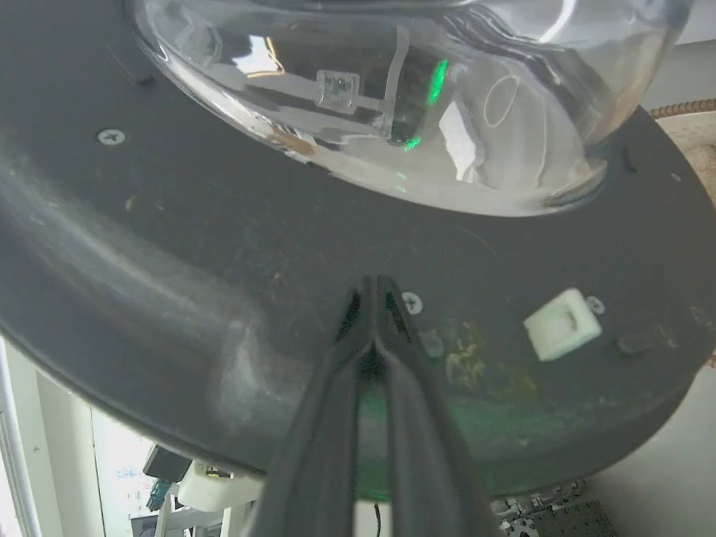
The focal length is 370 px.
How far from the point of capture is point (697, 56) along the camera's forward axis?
453 millimetres

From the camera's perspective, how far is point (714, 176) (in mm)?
374

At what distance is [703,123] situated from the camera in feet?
1.204

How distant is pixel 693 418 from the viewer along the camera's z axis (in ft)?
1.505
